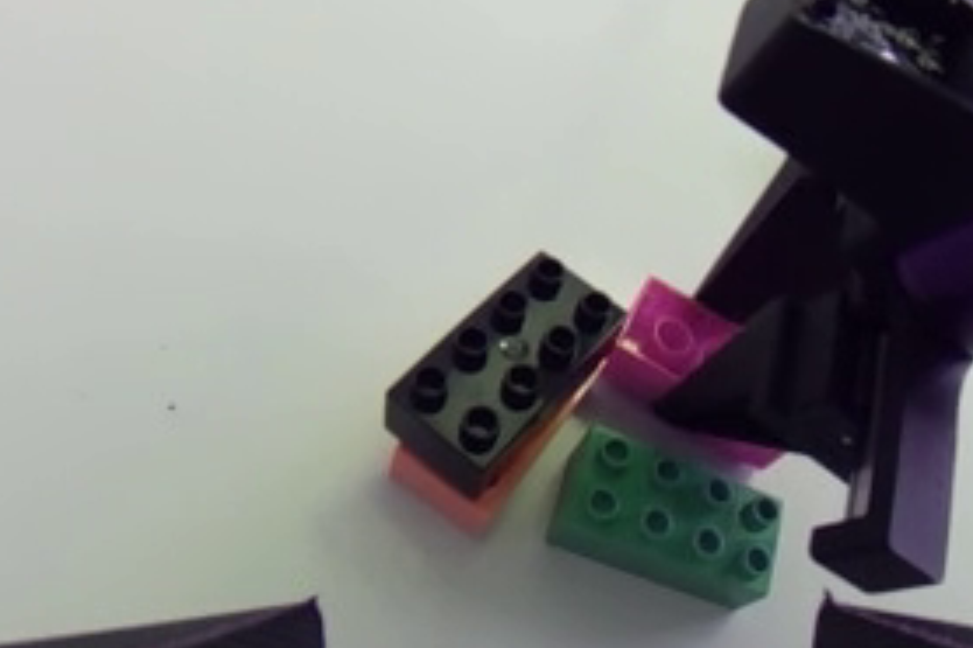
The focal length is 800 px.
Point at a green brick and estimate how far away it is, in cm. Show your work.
Position in the image: (656, 516)
Endpoints: (566, 480), (771, 560)
Apparent span = sqrt((771 - 566)**2 + (560 - 480)**2) = 220 px
Actual span ~ 6.4 cm
Distance from the camera = focal length * actual span / apparent span = 800 * 6.4 / 220 = 23.3 cm
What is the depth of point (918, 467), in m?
0.145
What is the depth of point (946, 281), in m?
0.151
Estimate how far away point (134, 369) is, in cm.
21.2
